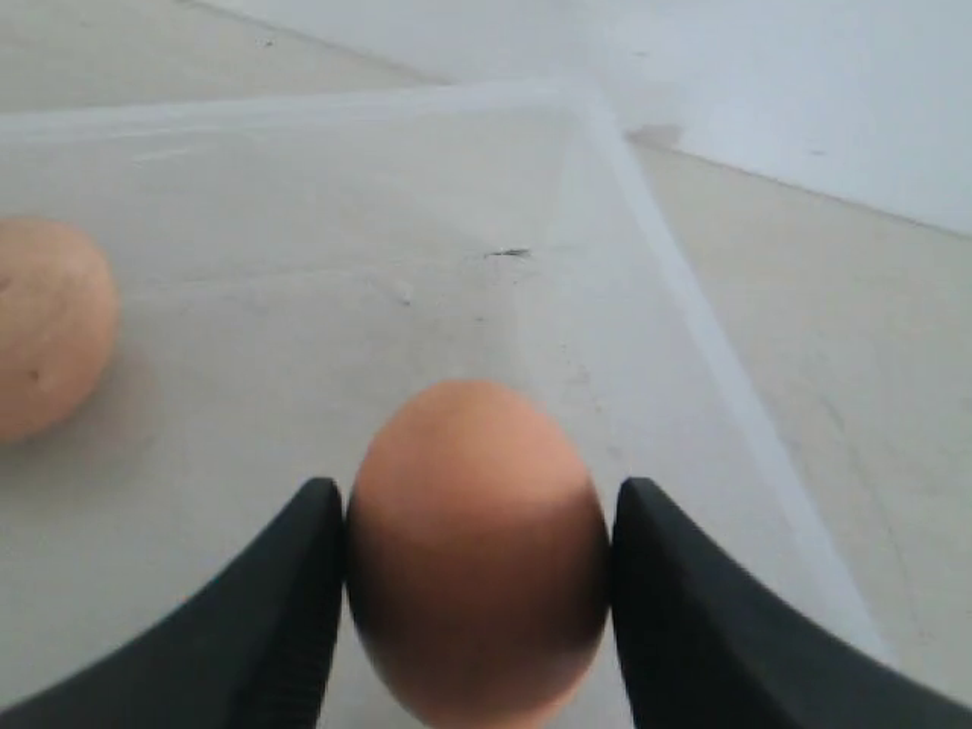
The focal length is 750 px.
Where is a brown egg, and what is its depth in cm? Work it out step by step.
Position in the image: (477, 573)
Endpoints: (350, 555), (606, 555)
Apparent span = 606 − 350 = 256 px
Physical span ≈ 3.7 cm
Depth = focal length × physical span ÷ apparent span = 750 × 3.7 ÷ 256 = 10.8 cm
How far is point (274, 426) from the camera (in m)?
0.207
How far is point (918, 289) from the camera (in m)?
0.259
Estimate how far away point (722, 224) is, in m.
0.275
